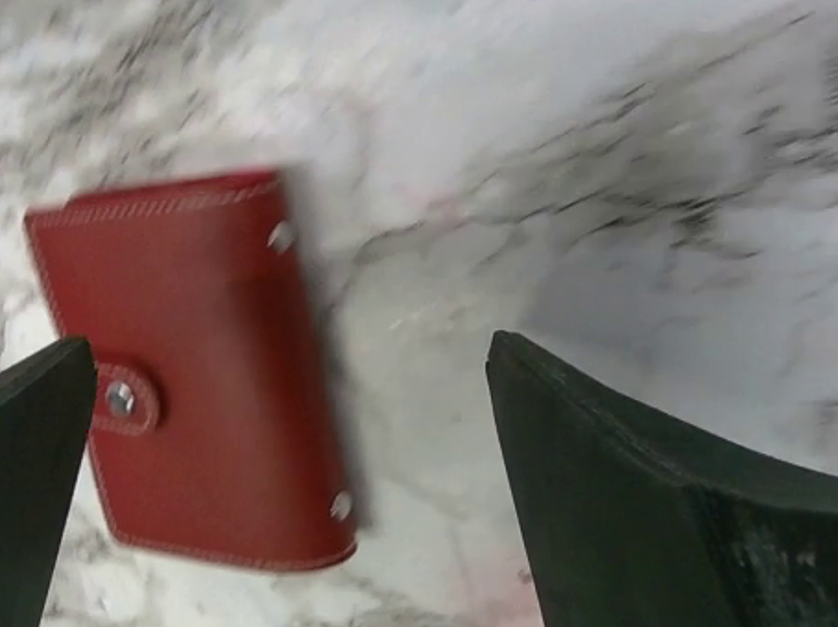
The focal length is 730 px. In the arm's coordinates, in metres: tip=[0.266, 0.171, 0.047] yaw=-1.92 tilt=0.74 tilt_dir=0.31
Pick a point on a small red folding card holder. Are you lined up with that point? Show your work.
Small red folding card holder: pixel (176, 275)
Going straight down, the gripper lands at: (360, 300)
Error right in the picture ≈ -0.039 m
Error up in the picture ≈ 0.007 m
Picture right, in the arm's axes = (cos(yaw), sin(yaw)) = (cos(-1.92), sin(-1.92)) = (-0.342, -0.940)
Picture up, in the arm's axes = (-sin(yaw), cos(yaw)) = (0.940, -0.342)
Move = error right · picture right + error up · picture up = -0.039 · (-0.342, -0.940) + 0.007 · (0.940, -0.342) = (0.020, 0.034) m
Target = tip + move = (0.266, 0.171) + (0.020, 0.034) = (0.286, 0.205) m
Distance to move = √(0.020² + 0.034²) = 0.039 m
Lined up (within 0.02 m)? 0.039 ≥ 0.02, so no
